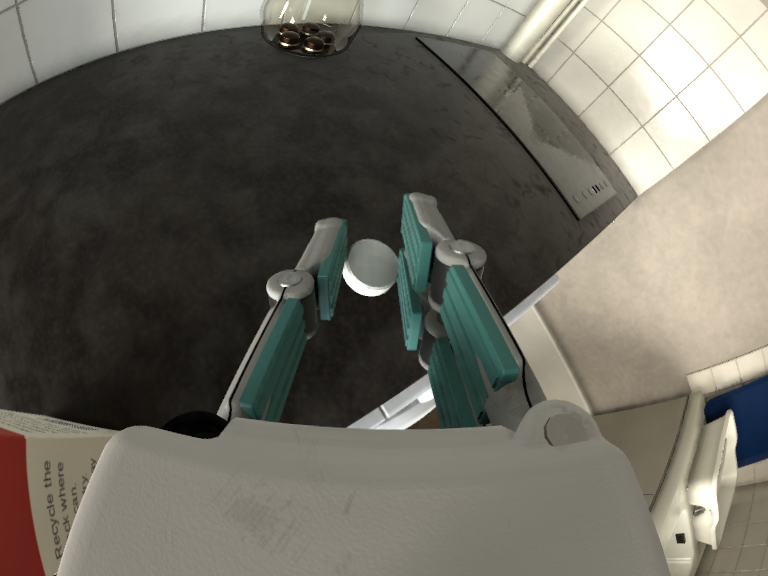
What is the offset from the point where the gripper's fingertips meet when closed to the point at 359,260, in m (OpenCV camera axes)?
(-0.007, 0.000, 0.015)

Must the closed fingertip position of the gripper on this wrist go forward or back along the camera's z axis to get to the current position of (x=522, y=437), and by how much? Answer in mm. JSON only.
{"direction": "back", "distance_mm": 89}

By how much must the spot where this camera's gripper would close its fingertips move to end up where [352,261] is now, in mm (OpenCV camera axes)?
(-10, 1, 13)

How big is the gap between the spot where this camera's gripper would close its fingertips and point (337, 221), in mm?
22

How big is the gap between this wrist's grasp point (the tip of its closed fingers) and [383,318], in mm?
154

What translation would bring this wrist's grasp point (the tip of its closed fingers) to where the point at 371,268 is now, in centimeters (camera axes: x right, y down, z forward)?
(-0.1, 0.4, 1.5)

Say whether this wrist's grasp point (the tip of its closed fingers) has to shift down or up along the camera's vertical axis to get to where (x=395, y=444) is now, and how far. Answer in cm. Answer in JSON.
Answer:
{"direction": "down", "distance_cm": 3.4}

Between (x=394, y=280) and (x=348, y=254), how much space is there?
0.078 feet

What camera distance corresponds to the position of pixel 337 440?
1.67 inches

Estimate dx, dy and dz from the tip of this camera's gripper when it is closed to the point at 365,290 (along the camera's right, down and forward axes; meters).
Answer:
(-0.004, 0.013, 0.014)

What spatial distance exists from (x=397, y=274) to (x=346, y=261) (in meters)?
0.024

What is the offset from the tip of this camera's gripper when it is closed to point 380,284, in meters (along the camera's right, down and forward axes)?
(0.003, 0.011, 0.014)

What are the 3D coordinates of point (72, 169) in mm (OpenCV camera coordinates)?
(-324, -123, 211)

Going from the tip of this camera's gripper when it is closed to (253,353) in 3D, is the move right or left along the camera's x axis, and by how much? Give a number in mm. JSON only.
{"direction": "left", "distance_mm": 26}

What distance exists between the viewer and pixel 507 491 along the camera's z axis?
0.104 ft

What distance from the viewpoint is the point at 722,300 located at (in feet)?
1.904

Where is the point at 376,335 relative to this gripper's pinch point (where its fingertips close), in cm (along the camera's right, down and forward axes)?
(-0.2, 5.2, 14.0)

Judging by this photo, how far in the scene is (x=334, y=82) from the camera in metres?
0.392

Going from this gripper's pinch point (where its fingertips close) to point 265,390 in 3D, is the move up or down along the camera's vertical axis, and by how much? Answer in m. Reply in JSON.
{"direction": "down", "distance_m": 0.034}

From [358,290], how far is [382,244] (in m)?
0.025
